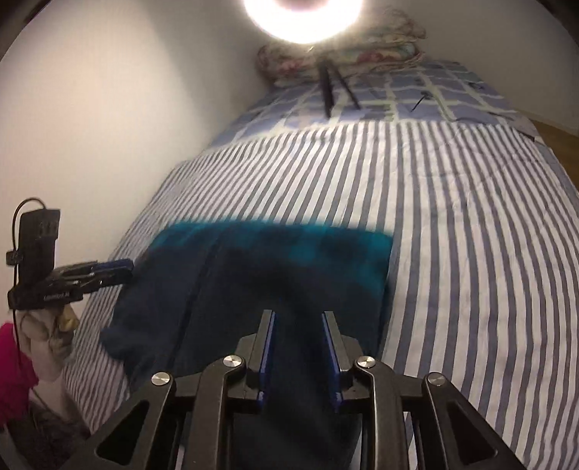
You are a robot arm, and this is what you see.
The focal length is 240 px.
Q1. whether point [229, 82] is farther from the viewer than point [187, 86]
Reply YES or NO.
A1. YES

Q2. Next: depth of point [154, 148] minus depth of point [444, 225]. Roughly is fine. Tell me briefly.
A2. Point [154, 148] is farther by 0.39 metres.

Q3. Between point [392, 203] and point [205, 158], which is at greater depth? Tell me briefly.
A3. point [205, 158]

Q4. For this image, determine the depth of point [110, 201]. Roughly is fine. Tell me briefly.
A4. Point [110, 201] sits about 0.52 metres away.

Q5. Quick check: how far is point [392, 203] from point [229, 82]? Roughly is fine. Tell me briefly.
A5. About 0.88 metres, straight-line.

Q6. Give the 3D distance separating point [205, 158] and point [187, 86]. Roughly is fine. Tell me briefly.
A6. ~0.34 metres

